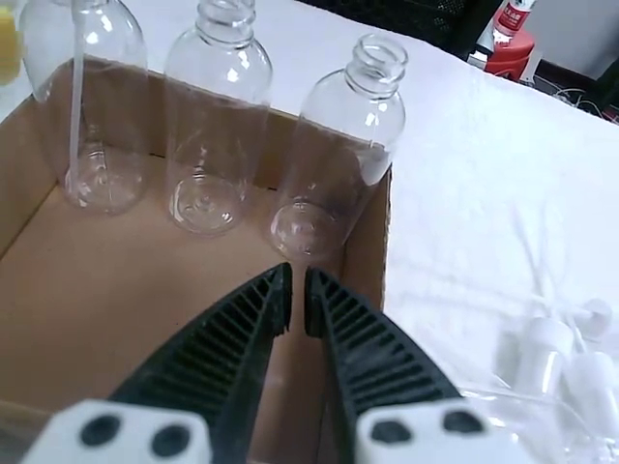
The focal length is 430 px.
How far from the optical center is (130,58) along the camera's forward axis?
16.7cm

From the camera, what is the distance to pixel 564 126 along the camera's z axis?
43.3 centimetres

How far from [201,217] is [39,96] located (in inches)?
3.36

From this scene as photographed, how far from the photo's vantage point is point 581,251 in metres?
0.319

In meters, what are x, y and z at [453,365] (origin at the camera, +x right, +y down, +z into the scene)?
(0.071, 0.070, 0.229)

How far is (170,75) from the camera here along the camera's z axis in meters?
0.170

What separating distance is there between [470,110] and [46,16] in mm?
348

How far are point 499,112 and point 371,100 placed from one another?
0.303m

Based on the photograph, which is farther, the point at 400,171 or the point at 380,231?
the point at 400,171

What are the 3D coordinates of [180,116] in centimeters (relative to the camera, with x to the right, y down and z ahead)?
(-5.6, -4.7, 17.9)

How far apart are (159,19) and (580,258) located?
36.9cm

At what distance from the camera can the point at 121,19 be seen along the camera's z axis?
6.30 inches

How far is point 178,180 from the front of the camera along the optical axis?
0.685ft

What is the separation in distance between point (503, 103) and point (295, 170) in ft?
1.030

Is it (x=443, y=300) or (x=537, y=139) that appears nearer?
(x=443, y=300)

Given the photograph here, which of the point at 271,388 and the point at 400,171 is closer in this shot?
the point at 271,388

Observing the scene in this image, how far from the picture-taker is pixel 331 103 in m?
0.165

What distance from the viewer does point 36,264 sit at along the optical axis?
19.7 centimetres

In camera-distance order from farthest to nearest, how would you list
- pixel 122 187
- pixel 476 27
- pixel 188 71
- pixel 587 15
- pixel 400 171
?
pixel 587 15 → pixel 476 27 → pixel 400 171 → pixel 122 187 → pixel 188 71

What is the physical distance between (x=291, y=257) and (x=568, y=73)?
1953 mm

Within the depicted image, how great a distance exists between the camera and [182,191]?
0.700 feet

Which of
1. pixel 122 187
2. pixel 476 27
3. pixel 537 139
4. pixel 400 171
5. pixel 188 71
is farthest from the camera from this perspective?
pixel 476 27

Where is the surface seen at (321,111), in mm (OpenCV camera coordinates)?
(2, -46, 168)
